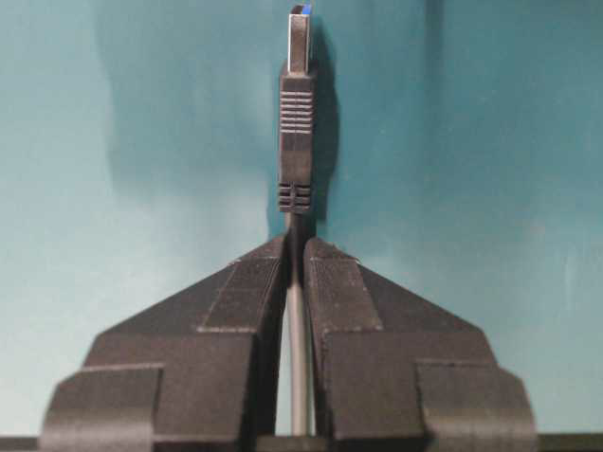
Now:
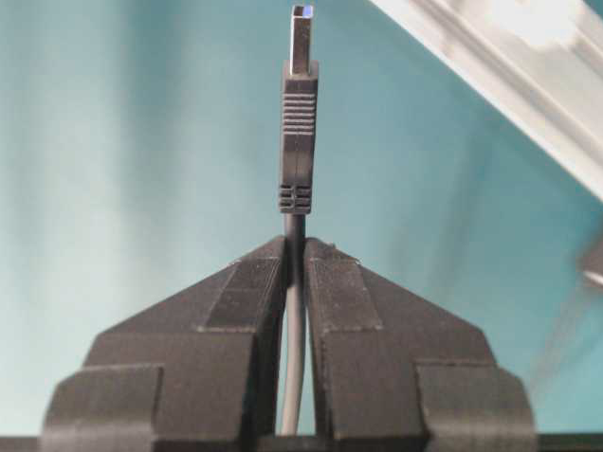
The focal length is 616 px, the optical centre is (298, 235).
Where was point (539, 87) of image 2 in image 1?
out of view
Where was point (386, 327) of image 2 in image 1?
on the gripper
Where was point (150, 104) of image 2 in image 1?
hidden
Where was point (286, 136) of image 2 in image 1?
moved
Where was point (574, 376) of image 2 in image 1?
out of view
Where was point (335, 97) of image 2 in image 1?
out of view
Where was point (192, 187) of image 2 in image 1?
out of view
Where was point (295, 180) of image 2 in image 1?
moved
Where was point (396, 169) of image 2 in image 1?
out of view
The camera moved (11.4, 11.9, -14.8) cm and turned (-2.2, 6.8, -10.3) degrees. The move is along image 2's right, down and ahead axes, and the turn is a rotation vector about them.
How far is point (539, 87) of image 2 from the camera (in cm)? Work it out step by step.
Match in image 1: out of view, so can't triangulate
Depth ≈ 32.0 cm
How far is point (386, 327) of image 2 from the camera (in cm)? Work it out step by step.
Match in image 1: it moves with the camera, so can't triangulate
Depth ≈ 8.8 cm
